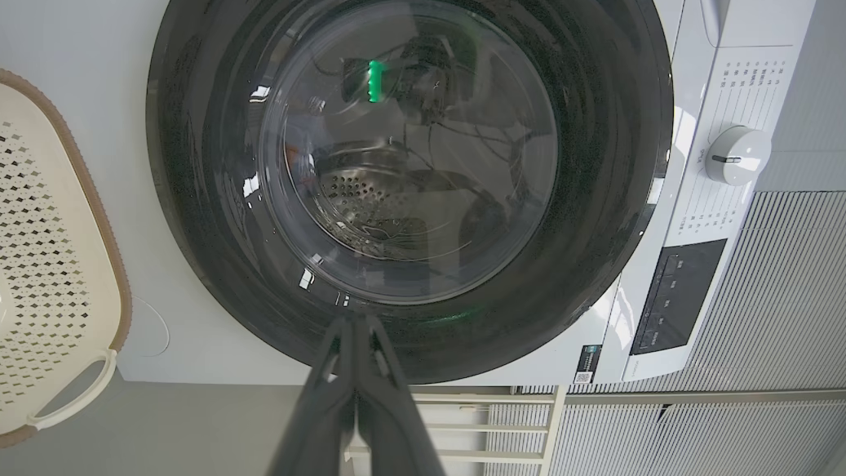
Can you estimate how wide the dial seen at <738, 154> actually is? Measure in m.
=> Approximately 0.05 m.
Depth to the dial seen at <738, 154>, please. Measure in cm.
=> Approximately 33 cm.
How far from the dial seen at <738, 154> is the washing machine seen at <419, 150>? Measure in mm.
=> Approximately 282 mm.
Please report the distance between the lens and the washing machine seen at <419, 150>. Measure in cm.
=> Approximately 40 cm.
